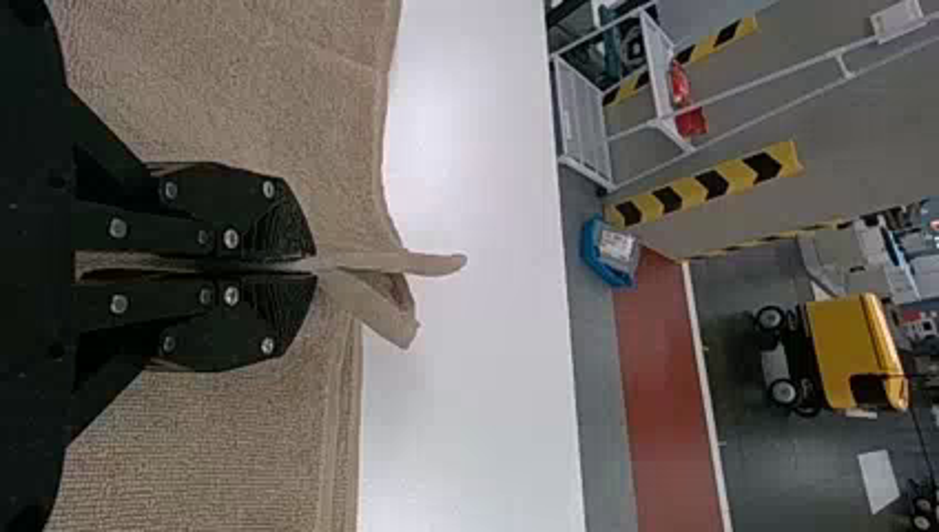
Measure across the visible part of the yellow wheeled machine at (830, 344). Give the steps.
Physical span ≈ 71.3 cm
Opposite edges: (825, 301), (839, 409)
Apparent span = √((839 − 825)² + (409 − 301)²) = 109 px
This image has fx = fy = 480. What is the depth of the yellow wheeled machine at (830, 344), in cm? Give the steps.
Depth = focal length × physical span / apparent span = 480 × 71.3 / 109 = 314.0 cm
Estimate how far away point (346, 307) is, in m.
0.26
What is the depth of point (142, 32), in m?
0.23
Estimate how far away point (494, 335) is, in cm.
37.0
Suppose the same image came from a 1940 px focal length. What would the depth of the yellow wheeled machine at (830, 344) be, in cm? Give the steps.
Depth = focal length × physical span / apparent span = 1940 × 71.3 / 109 = 1269.0 cm
